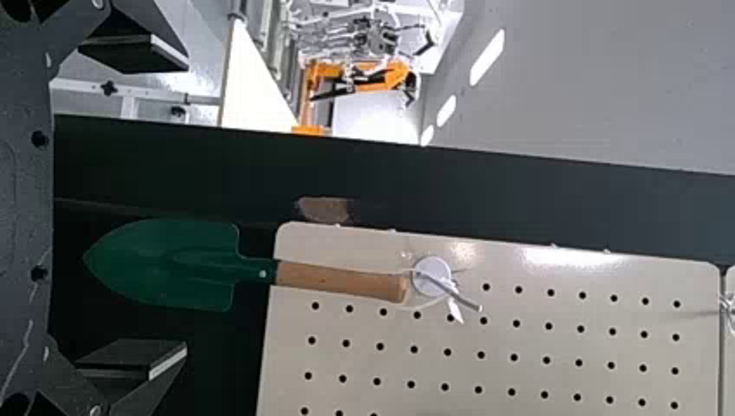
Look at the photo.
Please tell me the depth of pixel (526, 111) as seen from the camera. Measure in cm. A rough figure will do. Estimated at 304 centimetres.
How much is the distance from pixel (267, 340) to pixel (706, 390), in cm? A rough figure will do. Somewhere around 39 centimetres.
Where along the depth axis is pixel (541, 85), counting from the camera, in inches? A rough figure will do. It's roughly 114 inches from the lens.
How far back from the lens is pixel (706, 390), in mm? 328 millimetres, roughly.
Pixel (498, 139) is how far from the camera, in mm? 3379 millimetres.
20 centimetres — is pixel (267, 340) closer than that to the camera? no
